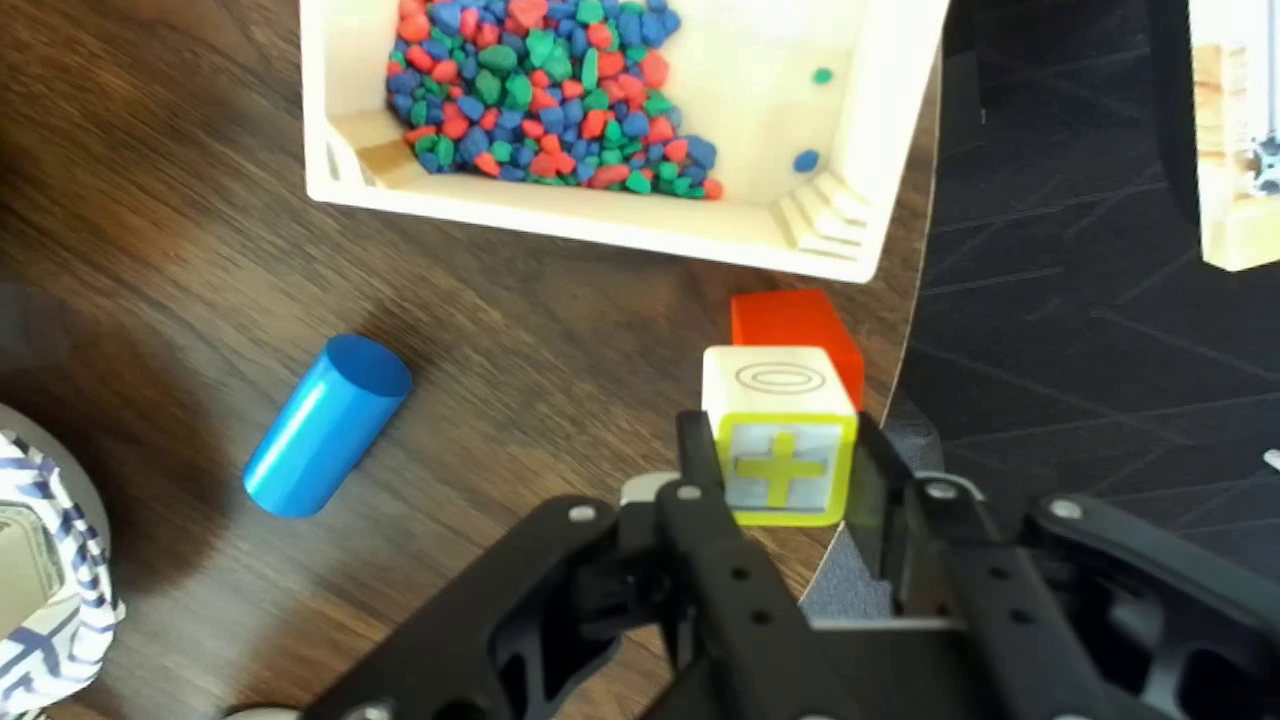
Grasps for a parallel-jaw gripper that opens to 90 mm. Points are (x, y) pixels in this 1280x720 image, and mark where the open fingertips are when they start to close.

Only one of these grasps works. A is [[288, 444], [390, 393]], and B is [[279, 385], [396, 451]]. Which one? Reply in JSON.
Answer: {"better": "B", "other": "too_narrow"}

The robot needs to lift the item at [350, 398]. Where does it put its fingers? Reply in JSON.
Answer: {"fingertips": [[273, 373], [401, 459]]}

